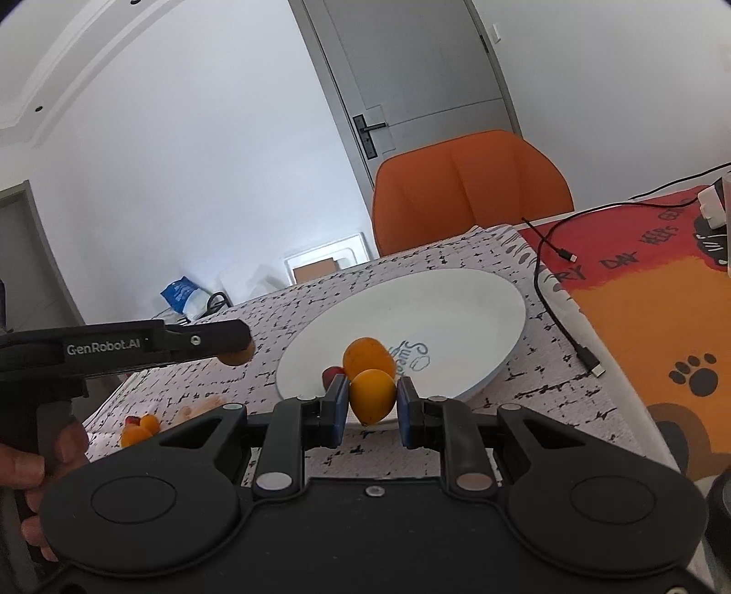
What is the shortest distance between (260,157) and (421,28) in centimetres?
109.4

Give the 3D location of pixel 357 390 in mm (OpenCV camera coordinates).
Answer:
(-6, 32, 122)

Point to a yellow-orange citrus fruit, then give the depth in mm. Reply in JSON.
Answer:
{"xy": [373, 395], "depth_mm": 120}

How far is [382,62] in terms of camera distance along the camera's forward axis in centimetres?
138.5

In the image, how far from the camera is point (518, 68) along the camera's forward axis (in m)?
1.15

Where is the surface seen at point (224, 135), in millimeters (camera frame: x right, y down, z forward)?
(-832, -921, 1593)

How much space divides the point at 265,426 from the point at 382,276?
1.286ft

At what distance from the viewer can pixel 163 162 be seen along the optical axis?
1662 mm

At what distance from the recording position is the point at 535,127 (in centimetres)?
127.8

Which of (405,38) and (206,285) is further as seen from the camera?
(206,285)

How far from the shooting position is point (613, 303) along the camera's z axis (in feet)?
0.83

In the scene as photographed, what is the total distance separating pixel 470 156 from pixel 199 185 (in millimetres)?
1612

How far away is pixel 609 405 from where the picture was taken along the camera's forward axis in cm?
16.2

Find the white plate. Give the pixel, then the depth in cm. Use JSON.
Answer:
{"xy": [457, 302], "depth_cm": 30.8}

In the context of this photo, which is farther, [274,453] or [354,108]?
[354,108]

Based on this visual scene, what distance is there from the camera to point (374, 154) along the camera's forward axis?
1594 mm

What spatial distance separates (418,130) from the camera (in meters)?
1.53

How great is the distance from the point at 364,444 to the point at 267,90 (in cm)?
183.3

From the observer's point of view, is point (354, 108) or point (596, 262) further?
point (354, 108)
